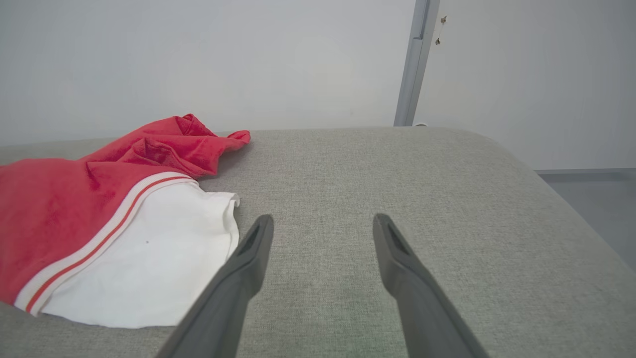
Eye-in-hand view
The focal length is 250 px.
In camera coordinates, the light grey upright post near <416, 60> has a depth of 0.519 m.
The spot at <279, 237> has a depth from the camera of 0.209 m.
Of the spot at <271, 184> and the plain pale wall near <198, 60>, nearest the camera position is the spot at <271, 184>.
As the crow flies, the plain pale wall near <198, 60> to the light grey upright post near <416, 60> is 0.438 m.
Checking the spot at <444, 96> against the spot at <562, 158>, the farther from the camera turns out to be the spot at <562, 158>.
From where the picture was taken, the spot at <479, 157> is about 0.305 m away.
